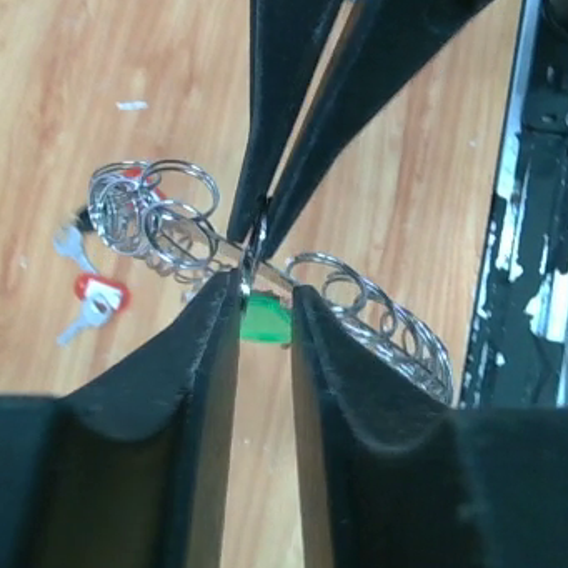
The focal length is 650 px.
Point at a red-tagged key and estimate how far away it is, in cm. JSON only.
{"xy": [92, 285], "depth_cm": 51.4}
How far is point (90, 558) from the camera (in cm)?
4.1
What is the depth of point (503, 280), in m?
0.465
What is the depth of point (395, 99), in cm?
50.6
